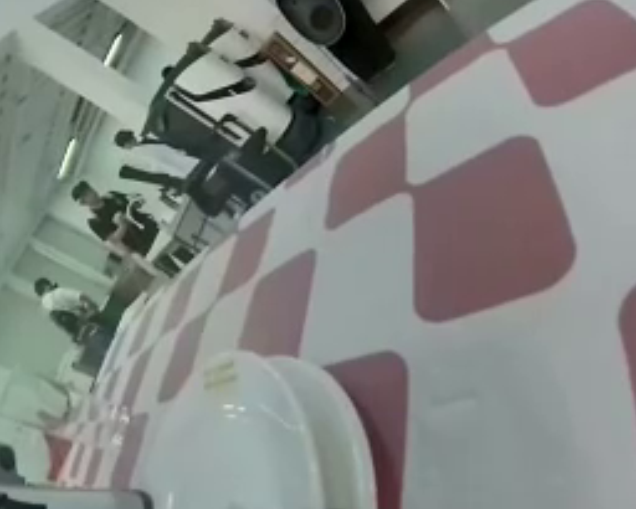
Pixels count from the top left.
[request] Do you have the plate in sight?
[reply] Yes.
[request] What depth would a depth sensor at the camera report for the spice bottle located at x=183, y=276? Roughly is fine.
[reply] This image doesn't seem to have a spice bottle in it.
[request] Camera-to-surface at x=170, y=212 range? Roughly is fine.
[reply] 2.98 m.
